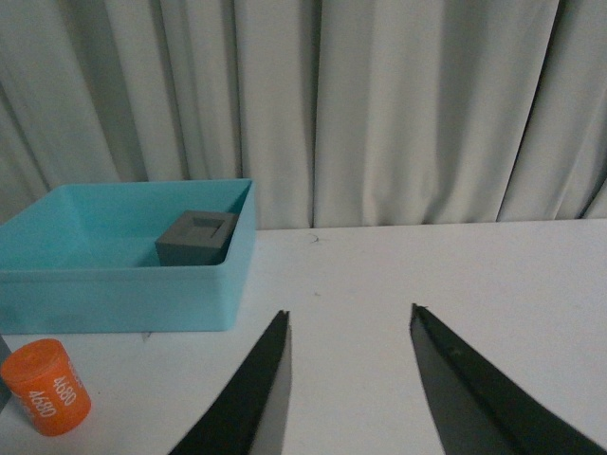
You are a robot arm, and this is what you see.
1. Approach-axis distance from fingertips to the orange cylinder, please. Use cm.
13.6 centimeters.
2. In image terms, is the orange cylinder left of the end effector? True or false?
True.
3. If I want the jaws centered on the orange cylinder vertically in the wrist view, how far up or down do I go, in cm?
Down by 20.9 centimeters.
